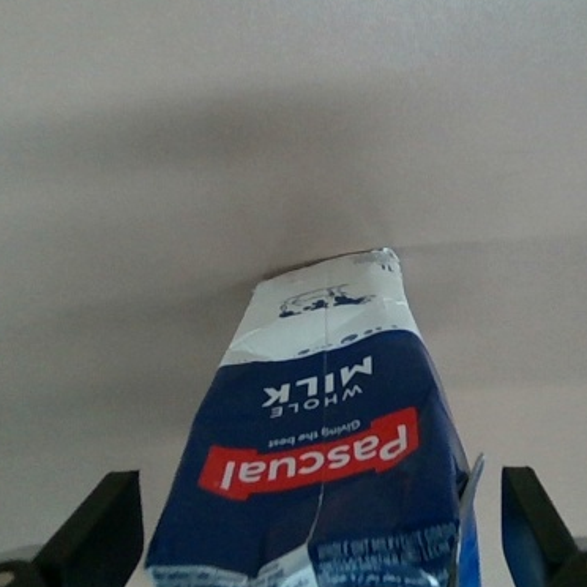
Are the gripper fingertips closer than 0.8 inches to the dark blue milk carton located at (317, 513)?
nope

